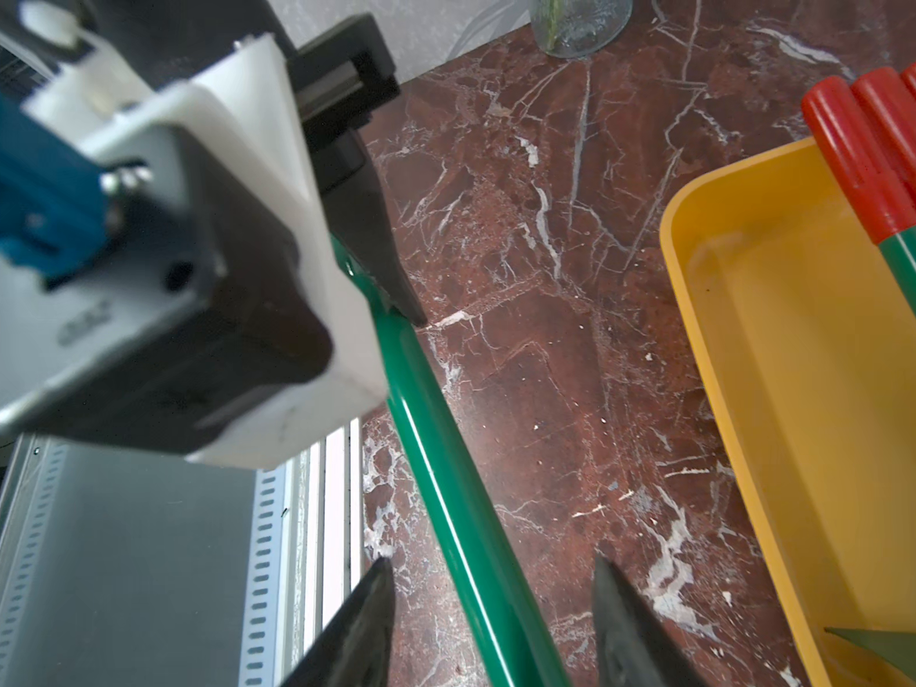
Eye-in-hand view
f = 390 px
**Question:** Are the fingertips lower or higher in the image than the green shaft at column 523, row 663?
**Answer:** higher

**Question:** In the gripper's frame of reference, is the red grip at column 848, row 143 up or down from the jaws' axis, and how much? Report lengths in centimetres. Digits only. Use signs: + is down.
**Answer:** -8.7

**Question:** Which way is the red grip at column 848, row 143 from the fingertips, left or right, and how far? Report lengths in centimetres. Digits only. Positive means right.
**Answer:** 23.4

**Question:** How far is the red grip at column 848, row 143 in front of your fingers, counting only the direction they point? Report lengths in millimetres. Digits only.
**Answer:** 227

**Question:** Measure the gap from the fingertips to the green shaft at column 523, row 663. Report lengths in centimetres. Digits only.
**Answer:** 4.0

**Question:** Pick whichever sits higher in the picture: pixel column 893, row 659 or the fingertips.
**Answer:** the fingertips

